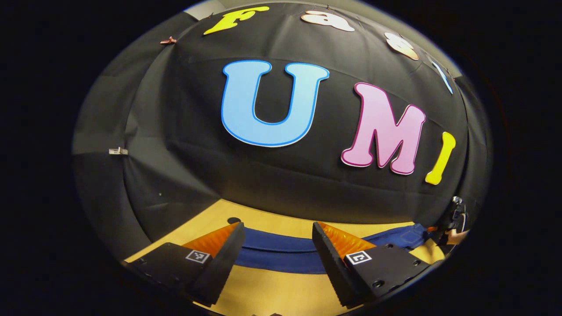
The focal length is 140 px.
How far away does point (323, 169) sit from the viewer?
431 mm

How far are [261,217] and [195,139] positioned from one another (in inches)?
17.65

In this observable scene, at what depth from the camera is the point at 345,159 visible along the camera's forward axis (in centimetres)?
40.1

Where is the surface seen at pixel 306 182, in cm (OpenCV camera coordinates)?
(8.6, 8.6, 46.3)

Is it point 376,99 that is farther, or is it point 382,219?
point 382,219

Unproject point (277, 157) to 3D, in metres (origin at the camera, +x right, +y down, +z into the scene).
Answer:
(-0.010, -0.010, 0.436)

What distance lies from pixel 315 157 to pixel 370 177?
0.223 metres

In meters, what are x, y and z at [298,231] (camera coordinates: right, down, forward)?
(0.072, 0.320, 0.486)

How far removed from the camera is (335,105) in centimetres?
35.9

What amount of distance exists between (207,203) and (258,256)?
0.404 metres

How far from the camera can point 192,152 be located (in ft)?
1.589

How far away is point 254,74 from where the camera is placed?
0.356 m

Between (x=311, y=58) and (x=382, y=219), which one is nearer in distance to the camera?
(x=311, y=58)

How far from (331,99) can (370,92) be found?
141 millimetres

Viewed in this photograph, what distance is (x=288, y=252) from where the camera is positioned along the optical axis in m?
0.349

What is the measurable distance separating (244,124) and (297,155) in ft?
0.631

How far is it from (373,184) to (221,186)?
602 mm

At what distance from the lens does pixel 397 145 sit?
1.170 feet

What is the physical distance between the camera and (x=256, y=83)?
0.365m

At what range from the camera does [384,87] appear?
0.306 meters

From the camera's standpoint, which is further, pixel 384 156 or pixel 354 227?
pixel 354 227
